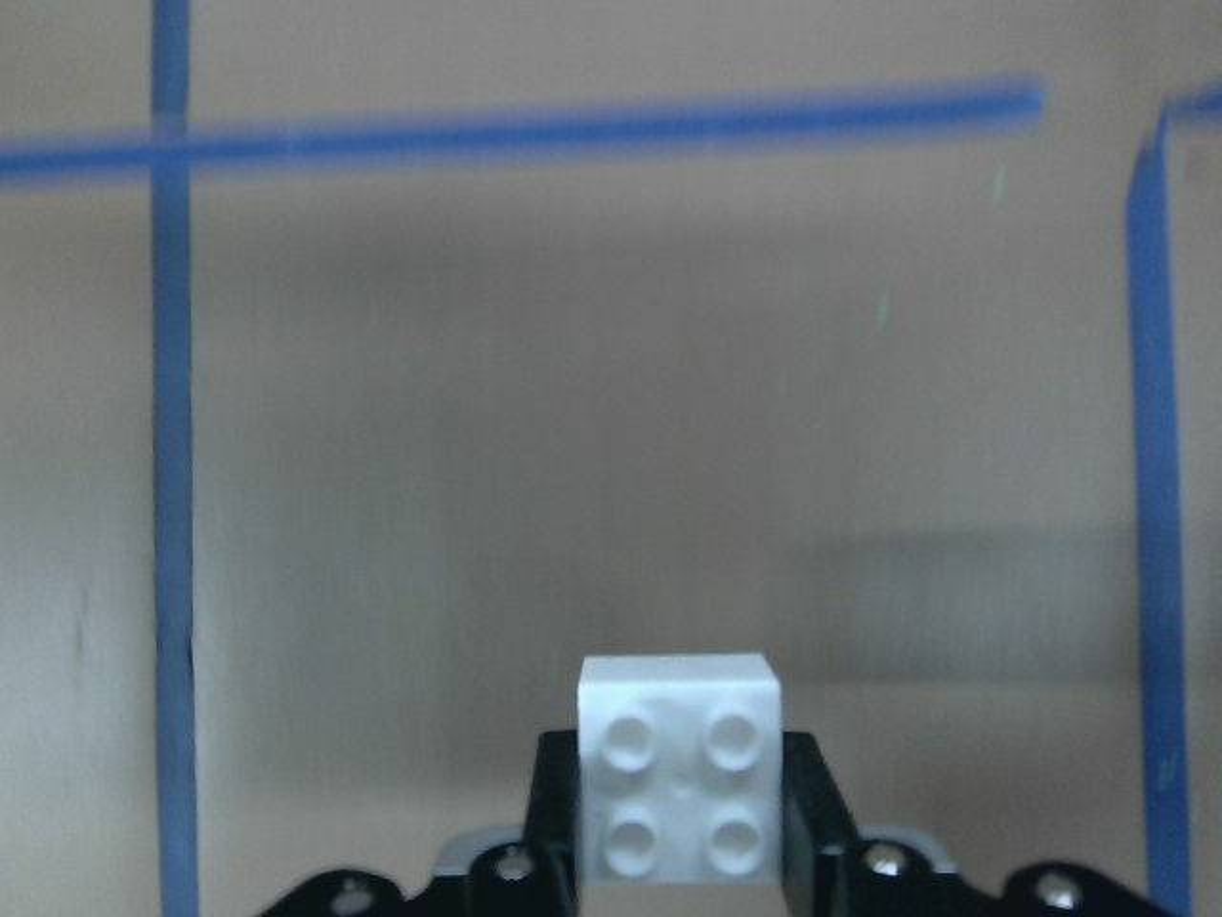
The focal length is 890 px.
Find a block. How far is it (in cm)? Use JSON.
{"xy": [676, 730], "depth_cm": 13.8}
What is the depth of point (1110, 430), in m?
0.210
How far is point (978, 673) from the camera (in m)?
0.210
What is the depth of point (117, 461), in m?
0.226
